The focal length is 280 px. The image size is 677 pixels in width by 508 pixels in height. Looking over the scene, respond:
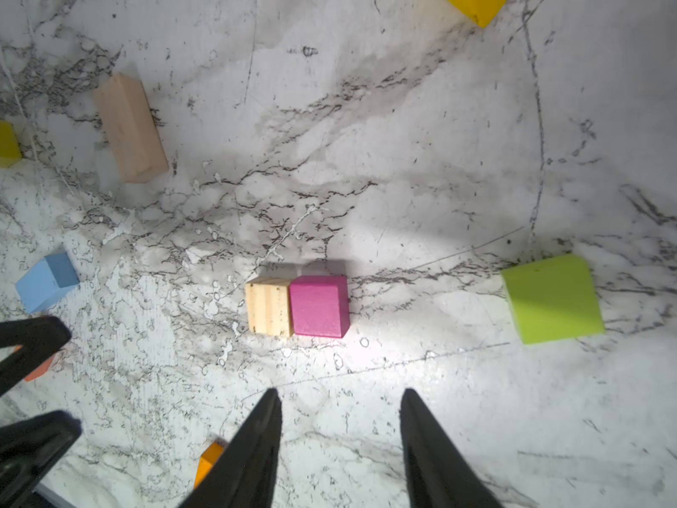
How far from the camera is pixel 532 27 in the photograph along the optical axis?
0.378 ft

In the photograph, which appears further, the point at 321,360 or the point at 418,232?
the point at 321,360

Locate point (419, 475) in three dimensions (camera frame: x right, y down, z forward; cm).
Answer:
(2.2, 5.6, 7.9)

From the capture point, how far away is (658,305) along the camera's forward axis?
0.390 ft

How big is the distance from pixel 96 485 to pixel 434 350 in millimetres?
378

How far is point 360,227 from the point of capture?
157 mm

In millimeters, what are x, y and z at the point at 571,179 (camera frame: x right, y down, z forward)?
(101, -30, 121)

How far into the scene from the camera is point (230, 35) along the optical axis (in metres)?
0.16

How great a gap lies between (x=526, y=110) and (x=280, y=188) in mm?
128

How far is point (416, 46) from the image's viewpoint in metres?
0.13

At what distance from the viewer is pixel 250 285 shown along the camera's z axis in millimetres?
172

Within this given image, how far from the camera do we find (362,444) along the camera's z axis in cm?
18.2

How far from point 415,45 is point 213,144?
0.422 feet

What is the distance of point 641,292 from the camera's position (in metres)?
0.12

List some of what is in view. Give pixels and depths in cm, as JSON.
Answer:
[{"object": "lime green cube", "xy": [551, 299], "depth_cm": 11.8}, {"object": "bare wood bar", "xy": [130, 127], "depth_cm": 18.2}]

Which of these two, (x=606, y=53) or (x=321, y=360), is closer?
(x=606, y=53)

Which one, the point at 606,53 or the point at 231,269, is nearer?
the point at 606,53

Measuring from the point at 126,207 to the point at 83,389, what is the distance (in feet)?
0.61
